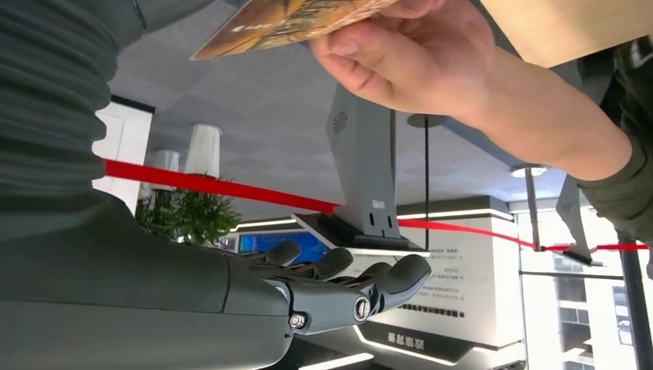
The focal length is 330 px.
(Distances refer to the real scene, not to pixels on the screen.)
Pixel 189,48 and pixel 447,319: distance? 18.2 feet.
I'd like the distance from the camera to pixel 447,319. 18.3 feet.
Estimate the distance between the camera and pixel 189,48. 6.0 feet.
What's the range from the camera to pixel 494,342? 16.3 feet.
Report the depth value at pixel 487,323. 16.8 feet.
